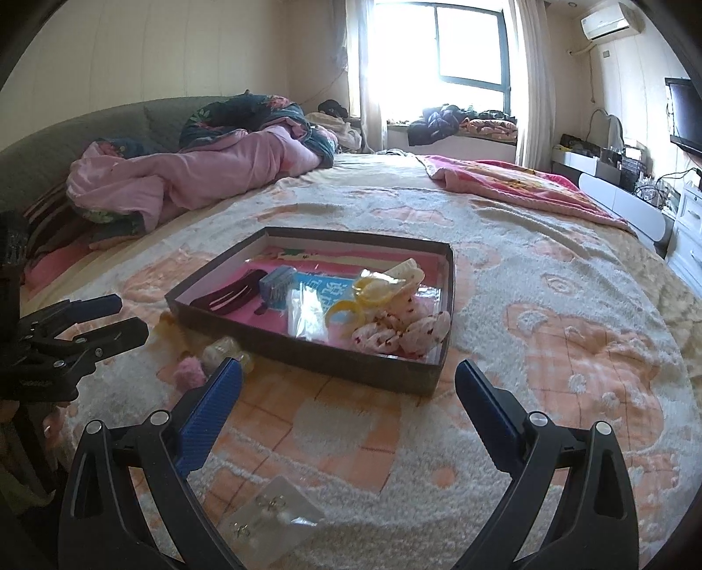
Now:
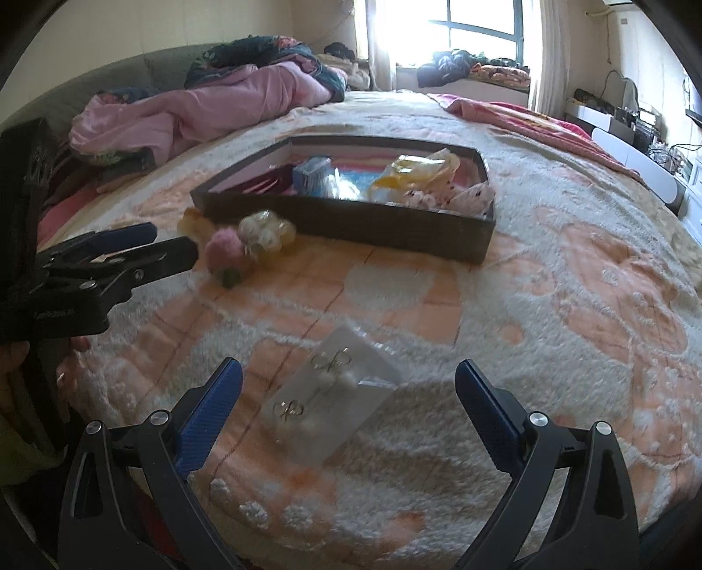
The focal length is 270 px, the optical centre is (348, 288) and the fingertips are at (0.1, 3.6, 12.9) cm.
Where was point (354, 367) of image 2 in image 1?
[288, 509]
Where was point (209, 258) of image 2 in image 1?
[176, 384]
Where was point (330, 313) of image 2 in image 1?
[276, 453]
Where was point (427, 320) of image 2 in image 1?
[361, 466]
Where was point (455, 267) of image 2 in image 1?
[402, 402]
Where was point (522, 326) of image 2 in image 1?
[456, 468]
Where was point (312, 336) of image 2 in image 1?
[261, 473]
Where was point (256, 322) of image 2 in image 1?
[217, 451]
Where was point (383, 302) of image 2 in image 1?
[323, 446]
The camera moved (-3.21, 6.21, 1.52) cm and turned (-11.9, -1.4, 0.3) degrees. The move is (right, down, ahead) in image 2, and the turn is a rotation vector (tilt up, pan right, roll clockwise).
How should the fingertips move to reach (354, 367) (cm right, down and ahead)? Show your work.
Same point in image 1: (288, 509)
Lens distortion: too large to triangulate
Depth ≈ 11.5 cm
Right of the camera = (x - centre x) · depth / focal length = (354 - 348) · 11.5 / 270 = 0.3 cm
Down from the camera = (y - centre y) · depth / focal length = (367 - 288) · 11.5 / 270 = 3.4 cm
Offset = (right, down, depth) - fingertips = (0.3, 3.4, 11.5) - (0.1, 3.6, 12.9) = (0.2, -0.2, -1.4) cm
Between the fingers? yes
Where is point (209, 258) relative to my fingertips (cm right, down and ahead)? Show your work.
Same point in image 1: (176, 384)
Lens distortion: too large to triangulate
Depth ≈ 17.3 cm
Right of the camera ≈ -9.9 cm
Down from the camera ≈ -2.1 cm
Offset = (right, down, depth) - fingertips = (-9.9, -2.1, 17.3) - (0.1, 3.6, 12.9) = (-10.0, -5.7, 4.4) cm
Between the fingers? no
